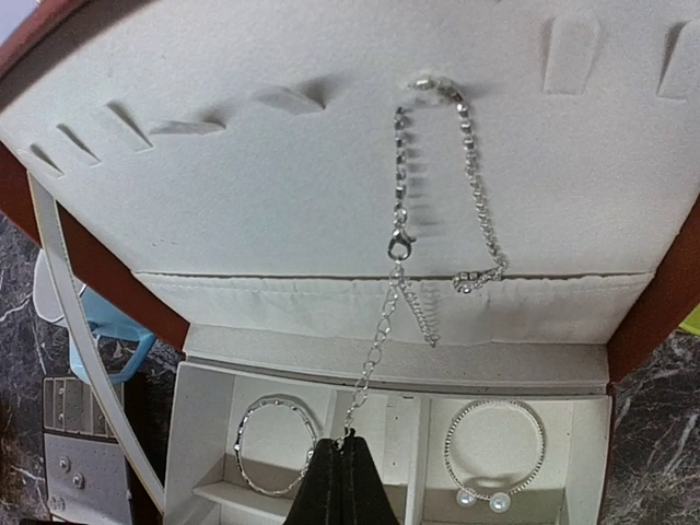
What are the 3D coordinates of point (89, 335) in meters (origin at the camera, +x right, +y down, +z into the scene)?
(-0.113, 0.032, 0.141)

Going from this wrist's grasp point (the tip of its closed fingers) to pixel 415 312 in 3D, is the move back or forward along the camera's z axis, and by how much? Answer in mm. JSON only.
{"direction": "forward", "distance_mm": 44}

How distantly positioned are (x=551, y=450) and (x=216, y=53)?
0.230 metres

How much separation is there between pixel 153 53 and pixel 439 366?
0.498 ft

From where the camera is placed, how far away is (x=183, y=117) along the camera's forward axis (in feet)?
0.261

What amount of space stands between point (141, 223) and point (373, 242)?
8.5 cm

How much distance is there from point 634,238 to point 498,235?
0.042 metres

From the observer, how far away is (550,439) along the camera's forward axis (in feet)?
0.560

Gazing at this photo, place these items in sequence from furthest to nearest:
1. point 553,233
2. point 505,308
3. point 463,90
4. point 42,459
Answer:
1. point 42,459
2. point 505,308
3. point 553,233
4. point 463,90

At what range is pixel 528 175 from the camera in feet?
0.249

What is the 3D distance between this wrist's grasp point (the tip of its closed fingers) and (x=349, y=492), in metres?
0.026

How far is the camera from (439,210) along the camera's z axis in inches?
3.64

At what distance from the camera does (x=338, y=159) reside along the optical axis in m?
0.084

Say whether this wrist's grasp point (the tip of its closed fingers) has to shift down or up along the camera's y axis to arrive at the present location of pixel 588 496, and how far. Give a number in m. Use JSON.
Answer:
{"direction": "down", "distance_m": 0.054}

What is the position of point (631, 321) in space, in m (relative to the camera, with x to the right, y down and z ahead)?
(0.110, 0.022, 0.111)

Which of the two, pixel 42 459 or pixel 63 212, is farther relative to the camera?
pixel 42 459

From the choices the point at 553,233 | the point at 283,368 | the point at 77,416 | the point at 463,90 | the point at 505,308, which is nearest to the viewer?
the point at 463,90

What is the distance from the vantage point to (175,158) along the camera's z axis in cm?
9.2

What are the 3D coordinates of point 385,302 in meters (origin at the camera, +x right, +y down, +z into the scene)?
(0.017, 0.014, 0.135)

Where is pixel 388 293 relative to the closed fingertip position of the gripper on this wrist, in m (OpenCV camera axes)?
(0.017, -0.041, 0.037)

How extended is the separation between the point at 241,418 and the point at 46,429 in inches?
9.66

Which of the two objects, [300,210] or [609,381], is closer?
[300,210]

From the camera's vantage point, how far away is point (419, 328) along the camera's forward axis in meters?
0.148

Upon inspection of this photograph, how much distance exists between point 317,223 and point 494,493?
0.180 meters

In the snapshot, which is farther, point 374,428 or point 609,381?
point 374,428

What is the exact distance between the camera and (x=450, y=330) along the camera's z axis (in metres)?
0.145

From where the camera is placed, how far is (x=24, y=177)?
10.8 cm
